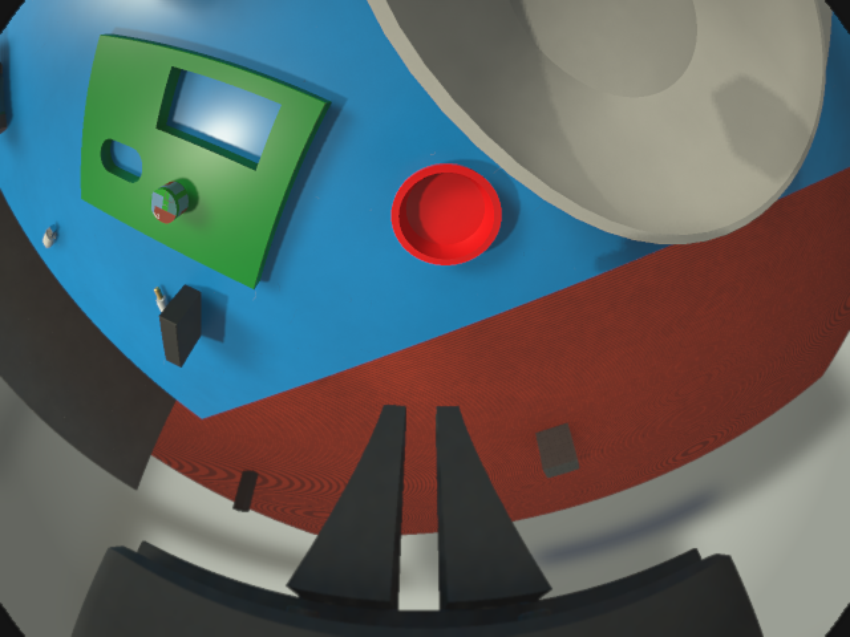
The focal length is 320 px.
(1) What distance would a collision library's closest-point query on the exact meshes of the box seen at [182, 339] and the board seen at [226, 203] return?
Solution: 3.7 cm
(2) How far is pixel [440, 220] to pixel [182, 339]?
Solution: 20.8 cm
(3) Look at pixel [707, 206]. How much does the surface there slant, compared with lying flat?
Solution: 65°
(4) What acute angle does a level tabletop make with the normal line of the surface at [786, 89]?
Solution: 34°
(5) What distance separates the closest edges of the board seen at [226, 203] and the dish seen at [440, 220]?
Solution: 5.3 cm
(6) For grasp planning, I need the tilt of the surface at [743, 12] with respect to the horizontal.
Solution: 40°
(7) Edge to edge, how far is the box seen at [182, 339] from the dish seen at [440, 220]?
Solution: 16.4 cm
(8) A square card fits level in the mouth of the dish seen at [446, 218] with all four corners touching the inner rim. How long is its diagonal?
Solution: 5.0 cm
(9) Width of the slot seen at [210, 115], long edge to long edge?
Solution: 3.9 cm
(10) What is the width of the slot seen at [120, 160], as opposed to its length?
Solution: 2.5 cm
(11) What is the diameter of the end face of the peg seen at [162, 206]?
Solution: 2.3 cm
